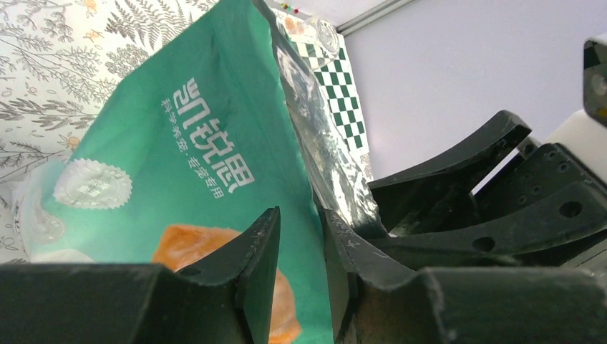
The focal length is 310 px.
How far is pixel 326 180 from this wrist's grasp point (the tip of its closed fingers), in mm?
21

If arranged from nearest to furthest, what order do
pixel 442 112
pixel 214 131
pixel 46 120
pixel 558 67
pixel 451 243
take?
pixel 451 243
pixel 214 131
pixel 46 120
pixel 558 67
pixel 442 112

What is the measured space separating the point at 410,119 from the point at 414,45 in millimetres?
201

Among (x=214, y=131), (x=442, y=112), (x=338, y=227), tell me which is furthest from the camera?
(x=442, y=112)

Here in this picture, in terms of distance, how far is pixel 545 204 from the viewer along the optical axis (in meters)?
0.12

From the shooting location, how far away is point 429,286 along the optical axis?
33 mm

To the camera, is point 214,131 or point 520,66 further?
point 520,66

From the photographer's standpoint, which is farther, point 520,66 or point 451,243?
point 520,66

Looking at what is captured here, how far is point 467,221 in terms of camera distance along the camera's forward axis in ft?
0.59

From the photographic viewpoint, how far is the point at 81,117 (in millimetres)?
382

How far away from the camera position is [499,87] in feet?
2.42

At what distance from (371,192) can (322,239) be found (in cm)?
4.9

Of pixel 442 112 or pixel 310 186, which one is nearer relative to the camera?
pixel 310 186

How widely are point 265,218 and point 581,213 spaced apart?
120 millimetres

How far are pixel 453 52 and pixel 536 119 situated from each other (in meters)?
0.26

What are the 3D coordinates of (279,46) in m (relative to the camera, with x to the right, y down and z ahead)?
(-0.012, -0.062, 0.149)

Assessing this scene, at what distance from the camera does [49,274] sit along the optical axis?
0.03 meters

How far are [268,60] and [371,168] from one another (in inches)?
33.95

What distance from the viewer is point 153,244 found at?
19.7 centimetres

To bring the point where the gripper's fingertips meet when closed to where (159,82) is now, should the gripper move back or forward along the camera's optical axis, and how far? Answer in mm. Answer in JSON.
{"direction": "forward", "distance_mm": 21}

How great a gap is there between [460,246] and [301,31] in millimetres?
750

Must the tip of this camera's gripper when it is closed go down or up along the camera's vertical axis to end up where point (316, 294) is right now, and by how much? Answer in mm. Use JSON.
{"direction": "down", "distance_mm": 45}

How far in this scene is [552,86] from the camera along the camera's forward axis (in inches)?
26.75

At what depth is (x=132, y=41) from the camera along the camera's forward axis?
44.6cm

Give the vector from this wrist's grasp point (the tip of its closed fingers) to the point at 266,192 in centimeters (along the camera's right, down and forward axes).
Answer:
(-1.8, -1.0, 1.1)

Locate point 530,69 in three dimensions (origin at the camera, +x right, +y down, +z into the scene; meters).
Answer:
(0.516, -0.243, 0.698)

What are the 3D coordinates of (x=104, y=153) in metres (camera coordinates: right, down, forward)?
(-0.120, -0.013, 0.183)
